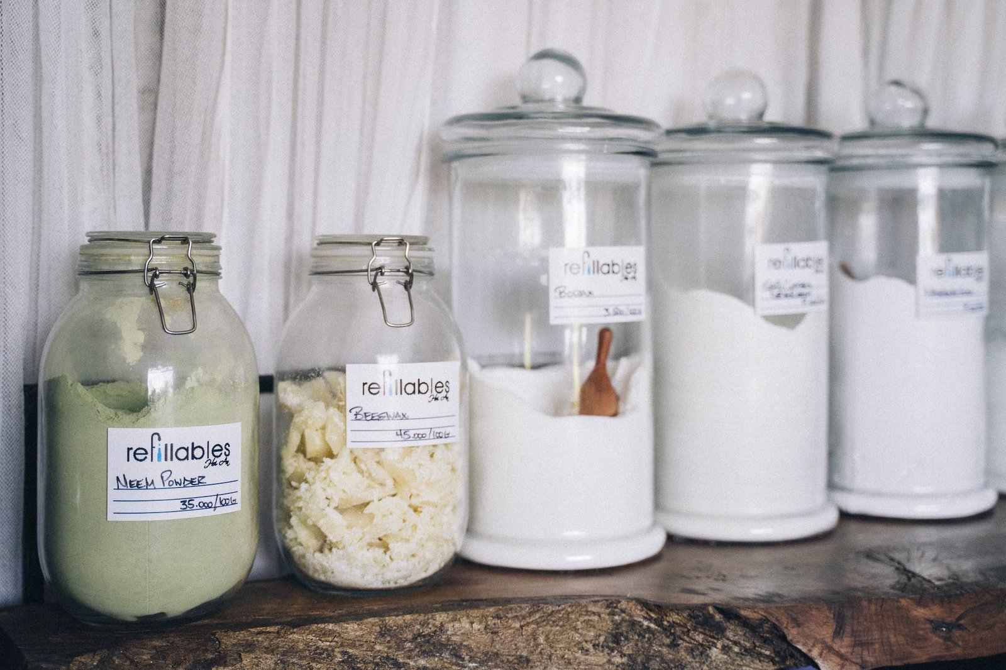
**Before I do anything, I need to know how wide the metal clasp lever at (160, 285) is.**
About 3.6 cm

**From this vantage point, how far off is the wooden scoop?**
About 117.6 cm

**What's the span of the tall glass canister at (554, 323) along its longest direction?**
About 40.5 cm

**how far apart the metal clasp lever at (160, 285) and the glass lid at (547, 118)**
About 32.7 cm

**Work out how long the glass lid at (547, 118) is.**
About 16.7 cm

